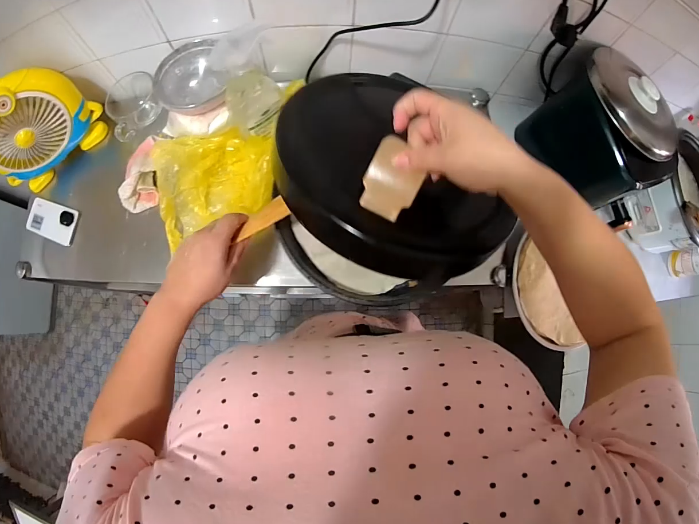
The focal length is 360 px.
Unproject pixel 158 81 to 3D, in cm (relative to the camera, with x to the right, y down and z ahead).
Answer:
(-30.3, -28.8, 45.1)

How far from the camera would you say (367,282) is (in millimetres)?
514

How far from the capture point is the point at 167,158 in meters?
0.481

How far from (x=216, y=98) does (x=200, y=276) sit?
0.929ft

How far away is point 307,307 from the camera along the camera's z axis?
1.368 metres

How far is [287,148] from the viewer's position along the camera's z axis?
1.074 feet

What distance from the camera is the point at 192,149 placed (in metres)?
0.494

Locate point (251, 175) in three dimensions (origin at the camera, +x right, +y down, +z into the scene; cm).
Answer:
(-15.4, -13.6, 53.0)

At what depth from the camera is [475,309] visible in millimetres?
1417

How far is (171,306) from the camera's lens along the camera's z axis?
1.101 feet

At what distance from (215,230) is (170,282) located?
0.076 meters

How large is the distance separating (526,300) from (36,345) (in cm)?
199.3

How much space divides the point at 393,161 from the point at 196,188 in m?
0.352

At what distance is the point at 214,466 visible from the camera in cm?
18.3

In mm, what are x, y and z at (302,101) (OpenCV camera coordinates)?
(-51, -178, 364)

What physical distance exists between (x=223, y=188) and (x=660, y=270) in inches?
37.97

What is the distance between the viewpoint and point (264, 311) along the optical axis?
130.2 centimetres

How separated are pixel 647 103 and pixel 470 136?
43.3cm
